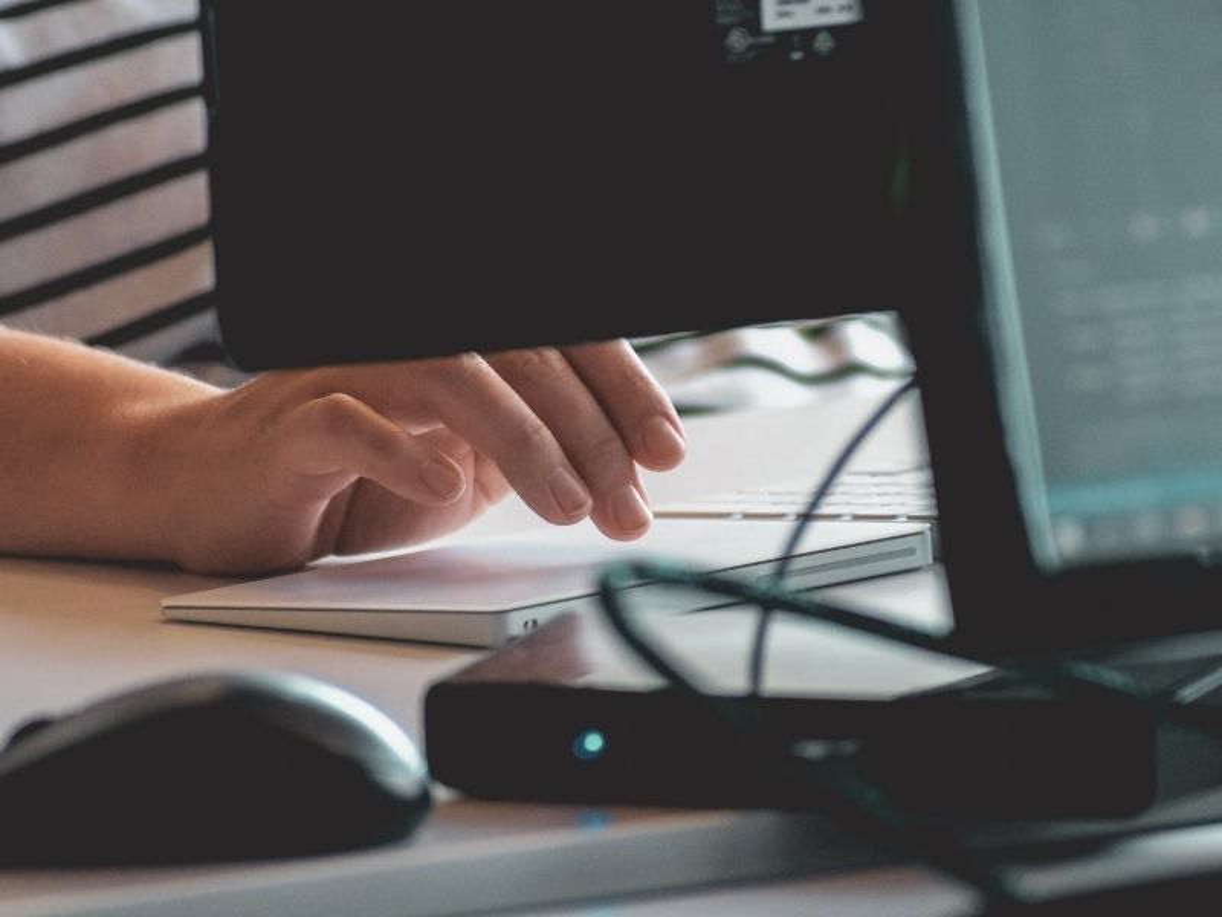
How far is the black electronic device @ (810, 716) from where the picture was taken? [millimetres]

I'd estimate 461 mm.

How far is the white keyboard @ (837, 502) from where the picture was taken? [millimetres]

I'd estimate 700 mm.

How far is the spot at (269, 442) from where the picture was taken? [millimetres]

I'd estimate 695 mm.

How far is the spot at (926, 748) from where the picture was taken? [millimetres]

I'd estimate 452 mm.

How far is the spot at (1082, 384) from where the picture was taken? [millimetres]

I'd estimate 457 mm.

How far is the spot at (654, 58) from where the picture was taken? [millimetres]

I'd estimate 566 mm.

